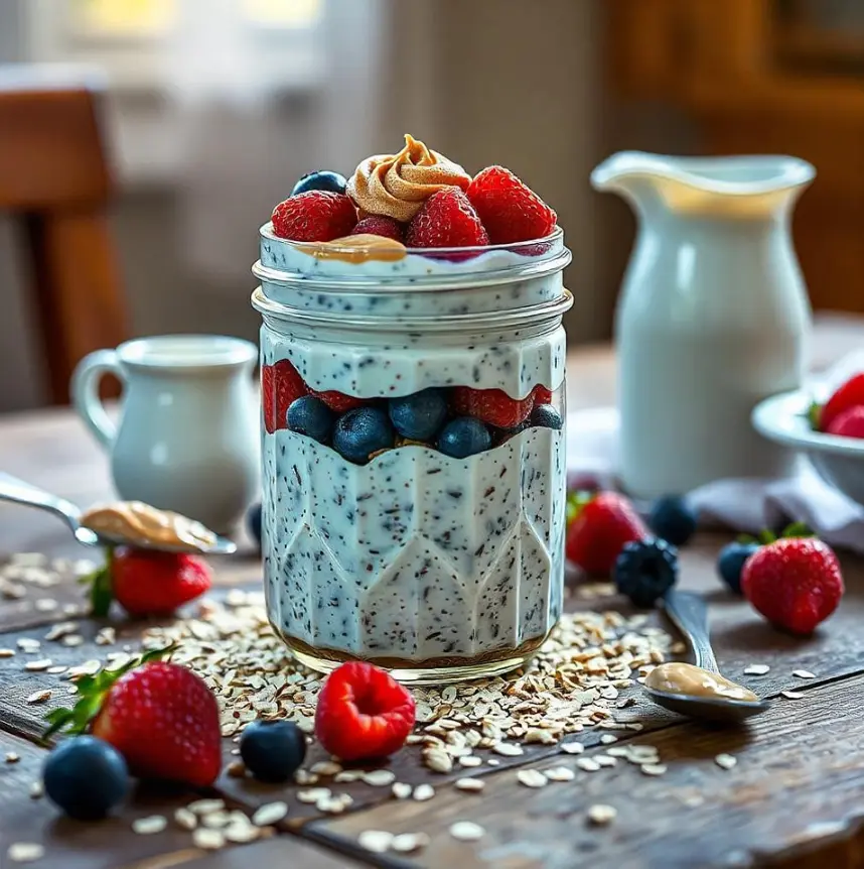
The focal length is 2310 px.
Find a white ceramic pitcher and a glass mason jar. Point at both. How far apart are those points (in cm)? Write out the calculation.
White ceramic pitcher: at (706, 315), depth ≈ 77.7 cm
Glass mason jar: at (417, 502), depth ≈ 58.0 cm
Difference across the image ≈ 11.2 cm
Depth difference = 77.7 − 58.0 = 19.7 cm
Total distance = √(difference across the image² + depth difference²) = √(11.2² + 19.7²) = 22.7 cm
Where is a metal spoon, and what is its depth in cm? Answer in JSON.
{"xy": [703, 658], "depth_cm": 60.7}
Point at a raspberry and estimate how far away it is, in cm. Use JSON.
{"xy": [363, 713], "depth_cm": 54.7}
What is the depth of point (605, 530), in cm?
69.8
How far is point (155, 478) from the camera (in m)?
0.735
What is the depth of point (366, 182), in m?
0.580
